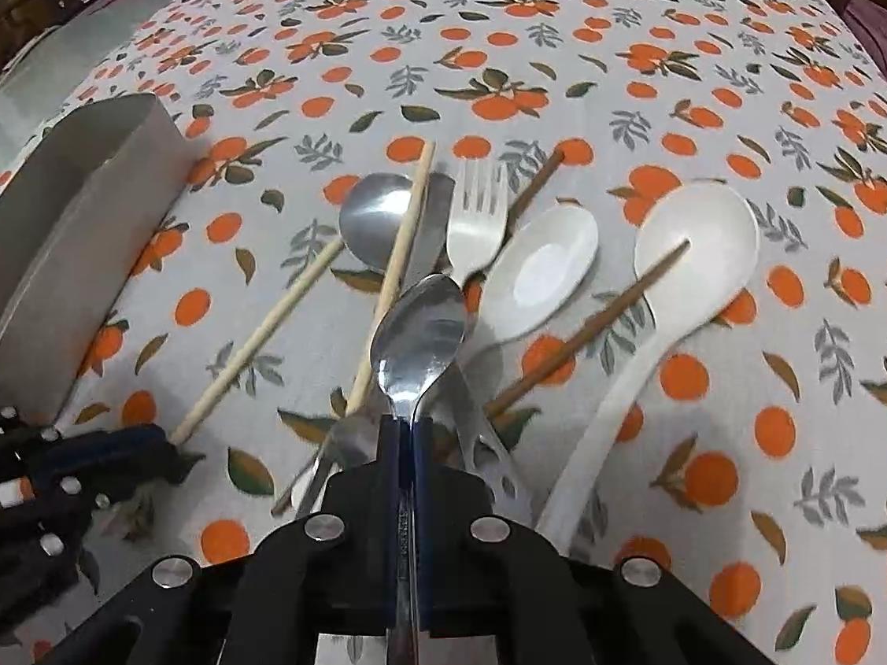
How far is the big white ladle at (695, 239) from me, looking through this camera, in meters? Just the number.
0.175
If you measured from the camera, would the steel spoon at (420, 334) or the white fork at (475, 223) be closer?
steel spoon
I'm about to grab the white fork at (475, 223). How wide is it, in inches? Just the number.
1.0
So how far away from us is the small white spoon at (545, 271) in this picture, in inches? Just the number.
7.2
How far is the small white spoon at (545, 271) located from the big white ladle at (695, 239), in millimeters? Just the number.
69
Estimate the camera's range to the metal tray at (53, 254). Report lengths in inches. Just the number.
7.4
